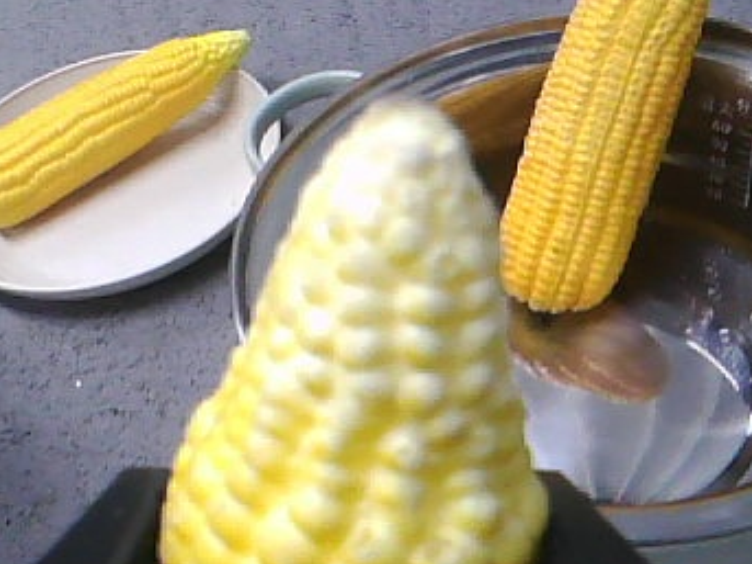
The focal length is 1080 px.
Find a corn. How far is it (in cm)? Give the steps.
Location: (593, 152)
Edge pixels: (559, 46), (683, 87)
Size in pixels = sqrt((683 - 559)**2 + (87 - 46)**2) = 131 px
Real size ~ 4.7 cm
Depth = focal length * real size / size in pixels = 1080 * 4.7 / 131 = 38.7 cm
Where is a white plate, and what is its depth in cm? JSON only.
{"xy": [167, 202], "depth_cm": 59.6}
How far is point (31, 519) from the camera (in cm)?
46.6
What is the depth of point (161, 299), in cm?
54.4
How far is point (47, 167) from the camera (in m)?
0.584
